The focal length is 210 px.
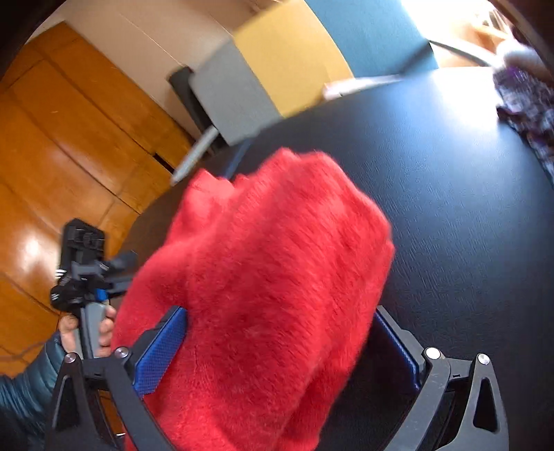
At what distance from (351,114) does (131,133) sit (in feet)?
4.616

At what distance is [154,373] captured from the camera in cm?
6.8

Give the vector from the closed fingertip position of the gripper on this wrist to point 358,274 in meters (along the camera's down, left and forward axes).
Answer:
(-0.021, -0.038, -0.035)

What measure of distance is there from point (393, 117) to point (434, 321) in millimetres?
240

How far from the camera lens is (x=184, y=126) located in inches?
52.58

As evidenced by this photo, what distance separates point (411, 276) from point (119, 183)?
1.395 m

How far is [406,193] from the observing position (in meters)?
0.150

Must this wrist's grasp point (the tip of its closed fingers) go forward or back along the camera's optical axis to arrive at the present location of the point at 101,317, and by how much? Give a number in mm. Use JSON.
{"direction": "forward", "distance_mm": 82}

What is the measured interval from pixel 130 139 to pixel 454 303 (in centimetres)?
156.7

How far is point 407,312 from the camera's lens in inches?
4.26

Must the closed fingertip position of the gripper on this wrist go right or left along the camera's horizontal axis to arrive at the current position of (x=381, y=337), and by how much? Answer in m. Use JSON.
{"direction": "right", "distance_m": 0.054}

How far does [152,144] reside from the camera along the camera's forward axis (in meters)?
1.152

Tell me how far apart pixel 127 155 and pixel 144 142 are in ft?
0.508

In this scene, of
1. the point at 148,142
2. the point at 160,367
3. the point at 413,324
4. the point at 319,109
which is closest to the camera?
the point at 160,367

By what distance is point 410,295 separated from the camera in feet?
0.368

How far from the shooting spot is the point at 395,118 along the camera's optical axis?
203mm

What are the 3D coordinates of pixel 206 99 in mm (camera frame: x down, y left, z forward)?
(-734, 359, 883)

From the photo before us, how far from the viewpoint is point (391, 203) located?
15.5 centimetres

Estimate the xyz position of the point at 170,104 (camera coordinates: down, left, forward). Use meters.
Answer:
(-0.993, 0.771, 1.172)

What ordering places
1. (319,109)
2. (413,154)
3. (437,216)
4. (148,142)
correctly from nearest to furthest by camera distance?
1. (437,216)
2. (413,154)
3. (319,109)
4. (148,142)

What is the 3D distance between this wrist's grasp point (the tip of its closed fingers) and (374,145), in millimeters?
193

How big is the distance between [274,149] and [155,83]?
1441mm

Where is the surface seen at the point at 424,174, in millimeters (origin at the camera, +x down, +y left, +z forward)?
(-59, -129, 147)

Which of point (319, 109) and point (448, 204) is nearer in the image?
point (448, 204)

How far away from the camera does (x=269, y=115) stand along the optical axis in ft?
2.797

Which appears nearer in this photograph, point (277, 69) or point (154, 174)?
point (277, 69)

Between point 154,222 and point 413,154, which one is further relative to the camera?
point 154,222
